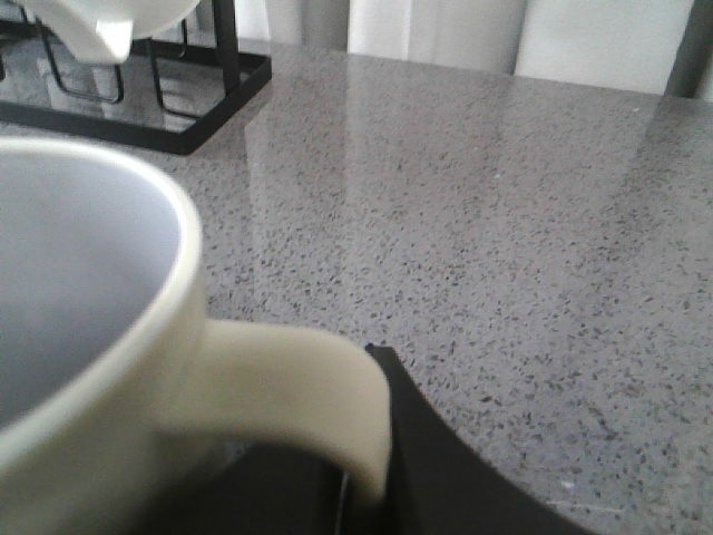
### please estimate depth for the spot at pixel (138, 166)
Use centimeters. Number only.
10.0

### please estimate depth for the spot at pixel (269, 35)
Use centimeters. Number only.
45.9

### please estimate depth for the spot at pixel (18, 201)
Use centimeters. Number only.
10.1

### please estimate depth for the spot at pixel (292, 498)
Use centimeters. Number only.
6.8

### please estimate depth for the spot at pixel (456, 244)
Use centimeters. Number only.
24.6

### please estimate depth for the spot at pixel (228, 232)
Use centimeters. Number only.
24.3

